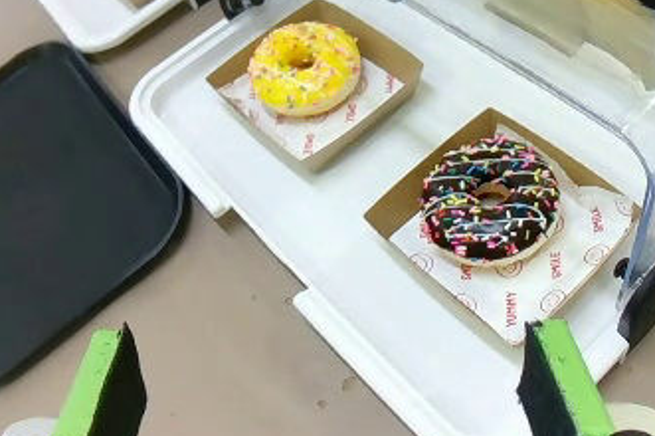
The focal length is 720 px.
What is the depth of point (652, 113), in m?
0.35
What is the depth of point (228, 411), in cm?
47.5
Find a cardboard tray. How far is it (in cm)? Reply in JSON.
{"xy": [378, 48], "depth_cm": 59.6}
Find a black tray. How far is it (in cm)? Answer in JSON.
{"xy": [30, 203], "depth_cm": 59.6}
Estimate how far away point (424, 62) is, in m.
0.60
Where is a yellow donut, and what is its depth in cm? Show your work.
Pixel: (307, 68)
Edge pixels: (251, 77), (359, 61)
Apparent size = sqrt((359 - 251)^2 + (77 - 61)^2) = 109 px
Actual size: about 8.7 cm
Distance = focal length * actual size / apparent size = 720 * 8.7 / 109 = 57.5 cm
